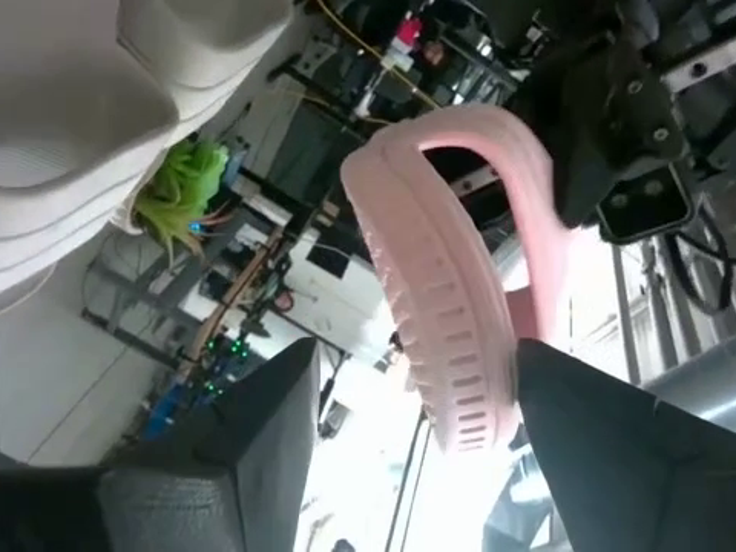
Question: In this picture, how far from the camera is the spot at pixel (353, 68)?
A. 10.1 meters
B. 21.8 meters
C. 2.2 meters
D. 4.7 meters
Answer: D. 4.7 meters

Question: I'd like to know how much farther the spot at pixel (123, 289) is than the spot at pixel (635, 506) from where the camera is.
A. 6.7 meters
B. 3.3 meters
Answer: B. 3.3 meters

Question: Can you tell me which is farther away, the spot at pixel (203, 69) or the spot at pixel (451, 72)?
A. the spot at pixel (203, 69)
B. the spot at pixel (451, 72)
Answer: B. the spot at pixel (451, 72)

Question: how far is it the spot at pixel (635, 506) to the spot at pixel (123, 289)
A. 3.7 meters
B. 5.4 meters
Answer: A. 3.7 meters

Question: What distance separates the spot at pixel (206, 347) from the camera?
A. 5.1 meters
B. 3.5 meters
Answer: B. 3.5 meters

